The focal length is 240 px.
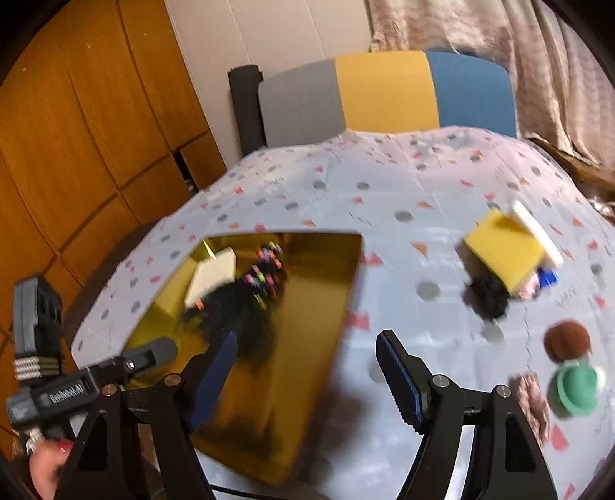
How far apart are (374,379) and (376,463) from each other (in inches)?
3.29

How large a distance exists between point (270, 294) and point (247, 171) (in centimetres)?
60.5

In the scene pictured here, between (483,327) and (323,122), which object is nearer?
(483,327)

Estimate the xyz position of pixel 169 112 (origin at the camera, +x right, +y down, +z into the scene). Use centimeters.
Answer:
(-73.5, -84.6, 91.0)

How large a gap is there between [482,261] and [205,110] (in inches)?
62.74

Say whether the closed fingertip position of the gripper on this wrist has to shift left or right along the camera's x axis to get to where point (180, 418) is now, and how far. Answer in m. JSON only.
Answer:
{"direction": "left", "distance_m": 0.040}

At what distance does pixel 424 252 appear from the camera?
30.0 cm

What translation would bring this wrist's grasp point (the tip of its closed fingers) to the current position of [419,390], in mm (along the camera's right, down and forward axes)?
(39, 7, -61)

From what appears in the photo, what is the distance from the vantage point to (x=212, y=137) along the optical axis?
1.269 metres

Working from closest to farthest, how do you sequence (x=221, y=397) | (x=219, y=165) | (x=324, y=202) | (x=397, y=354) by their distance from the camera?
(x=397, y=354), (x=221, y=397), (x=324, y=202), (x=219, y=165)

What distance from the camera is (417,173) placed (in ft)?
1.786

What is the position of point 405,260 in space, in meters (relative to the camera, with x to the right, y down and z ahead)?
(0.135, -0.010, 0.299)

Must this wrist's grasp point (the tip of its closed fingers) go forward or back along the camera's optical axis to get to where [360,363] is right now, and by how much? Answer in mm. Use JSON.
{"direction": "forward", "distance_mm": 89}

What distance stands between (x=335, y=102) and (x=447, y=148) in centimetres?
48.4

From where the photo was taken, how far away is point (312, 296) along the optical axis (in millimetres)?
296

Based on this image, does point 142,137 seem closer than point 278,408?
No

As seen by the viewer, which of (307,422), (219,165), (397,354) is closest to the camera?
(397,354)

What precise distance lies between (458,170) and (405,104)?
16.67 inches

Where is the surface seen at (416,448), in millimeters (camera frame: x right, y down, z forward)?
(95, 154, 142)

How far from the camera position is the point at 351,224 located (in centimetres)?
38.2

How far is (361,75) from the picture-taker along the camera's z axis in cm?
66.9

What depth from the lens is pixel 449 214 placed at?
13.66 inches

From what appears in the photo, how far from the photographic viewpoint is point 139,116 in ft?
2.437

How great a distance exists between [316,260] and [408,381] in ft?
0.881

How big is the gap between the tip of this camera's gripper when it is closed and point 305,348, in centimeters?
12.9

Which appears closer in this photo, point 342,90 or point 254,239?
point 254,239

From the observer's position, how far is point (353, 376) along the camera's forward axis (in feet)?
0.687
